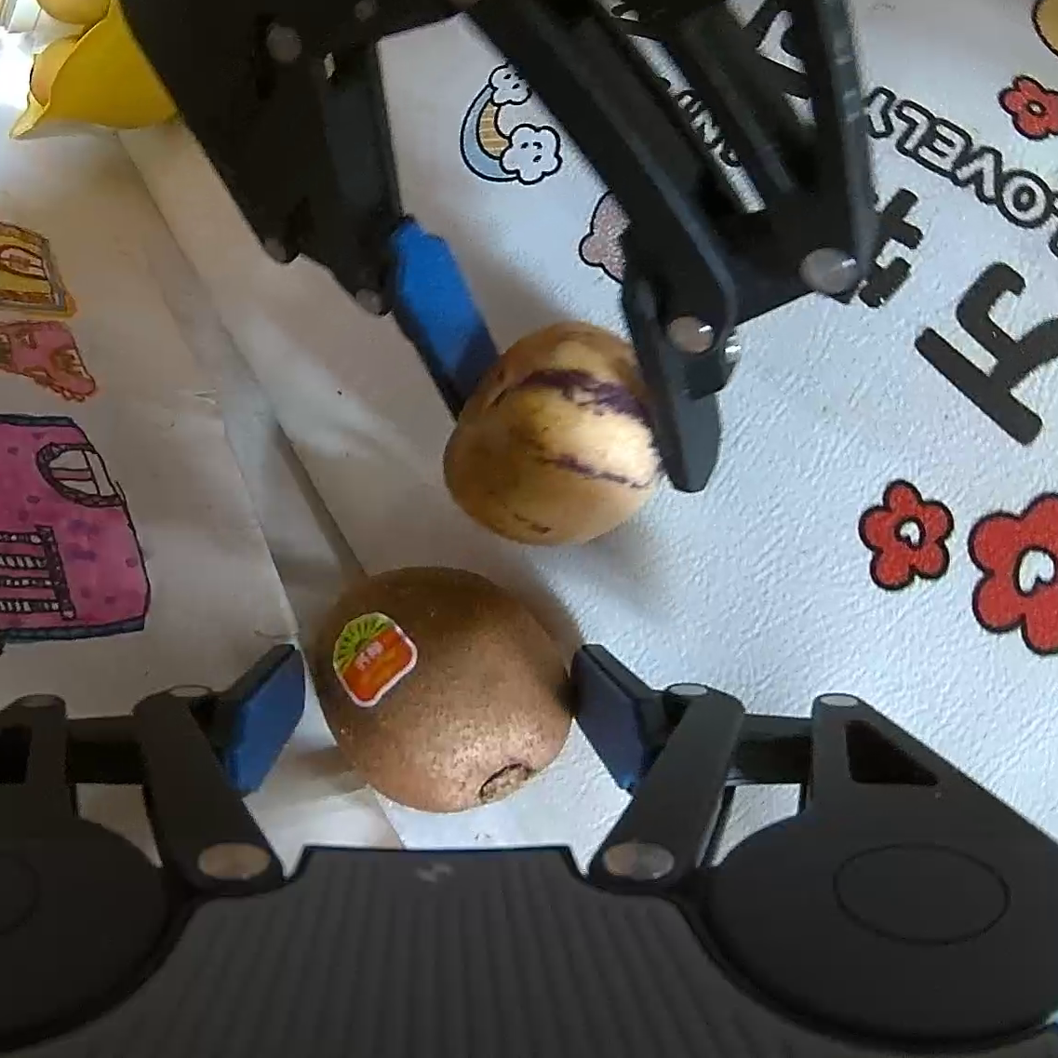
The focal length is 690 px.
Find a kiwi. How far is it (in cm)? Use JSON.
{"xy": [447, 699], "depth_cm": 13.8}
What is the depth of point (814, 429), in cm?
13.3
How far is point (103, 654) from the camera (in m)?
0.14
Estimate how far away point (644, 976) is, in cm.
4.1
